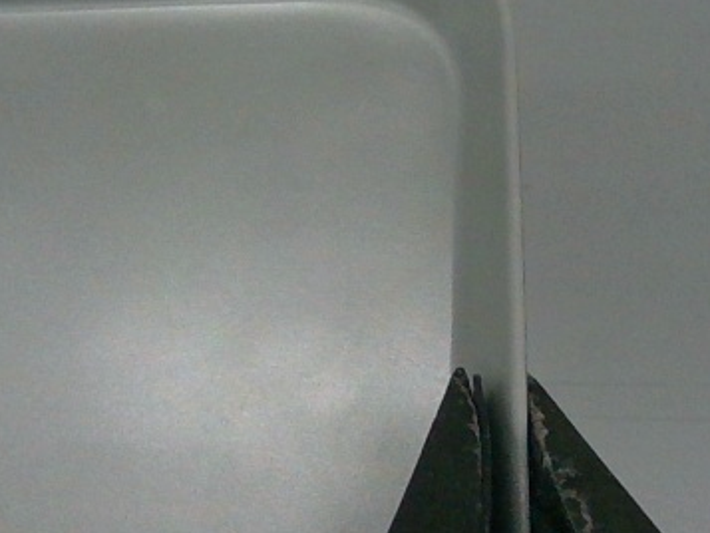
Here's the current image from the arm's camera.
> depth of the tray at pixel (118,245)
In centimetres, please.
12.5 cm.
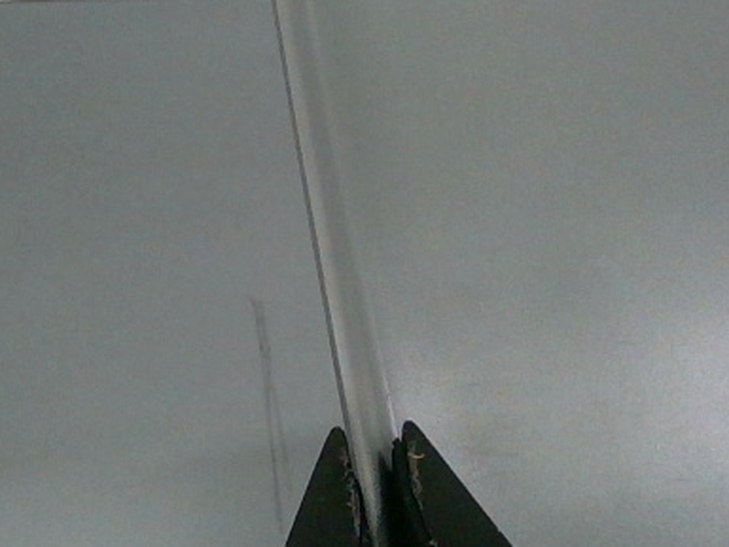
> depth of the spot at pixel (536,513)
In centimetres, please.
10.2 cm.
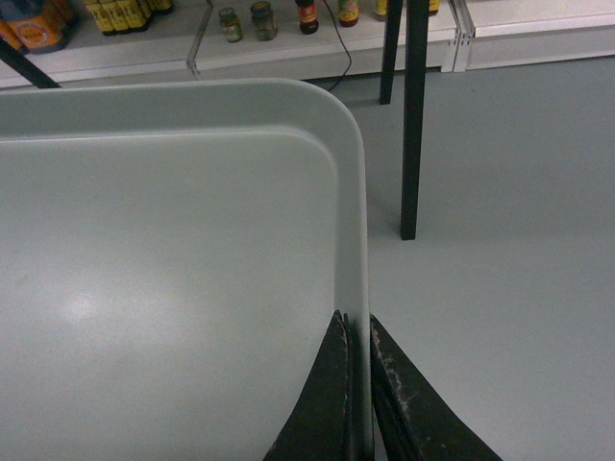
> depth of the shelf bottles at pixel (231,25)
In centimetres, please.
134.0 cm.
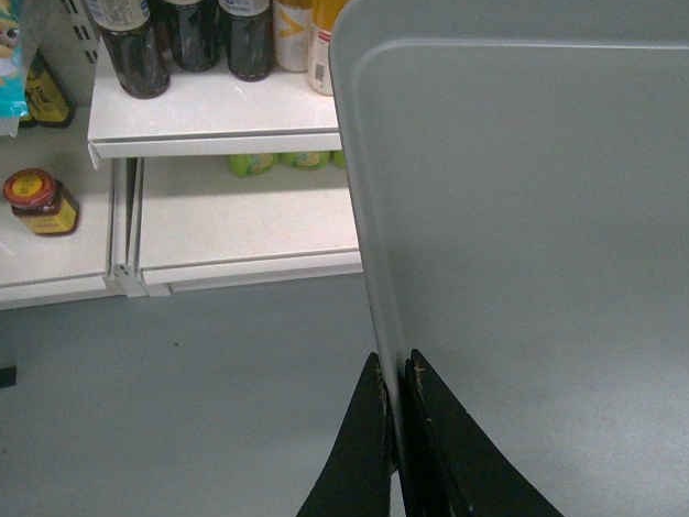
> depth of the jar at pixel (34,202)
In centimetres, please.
70.6 cm.
